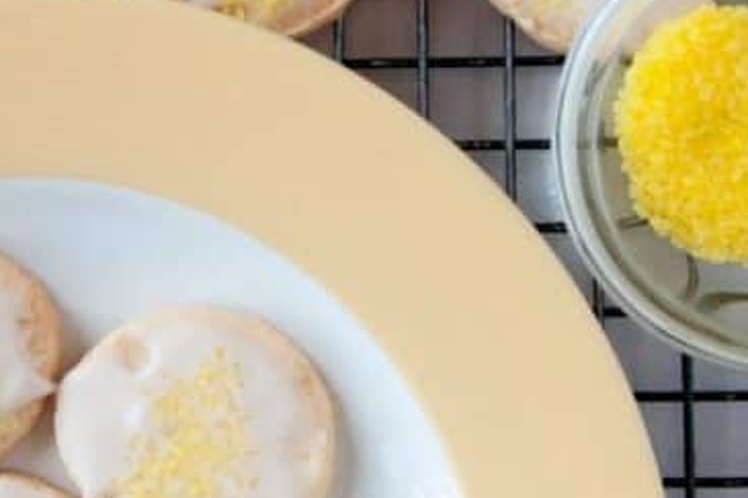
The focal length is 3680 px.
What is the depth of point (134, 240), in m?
0.62
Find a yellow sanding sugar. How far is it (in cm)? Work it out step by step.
Pixel: (726, 134)
Edges: (726, 9), (726, 261)
Size in the image = 261 - 9 = 252 px
Physical size ≈ 4.2 cm
Distance = focal length × physical size / size in the image = 3680 × 4.2 / 252 = 61.3 cm
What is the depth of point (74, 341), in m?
0.62
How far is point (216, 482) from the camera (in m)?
0.62
